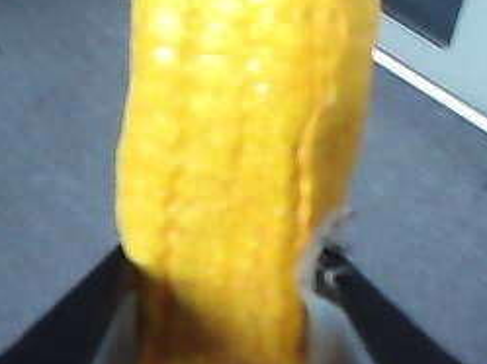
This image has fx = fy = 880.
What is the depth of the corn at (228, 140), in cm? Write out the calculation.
True size ≈ 3.1 cm
Endpoints: (121, 131), (357, 151)
Apparent size = √((357 - 121)² + (151 - 131)²) = 237 px
Depth = focal length × true size / apparent size = 880 × 3.1 / 237 = 11.5 cm
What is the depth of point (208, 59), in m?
0.108
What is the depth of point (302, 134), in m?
0.108
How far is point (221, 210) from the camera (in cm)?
11.2
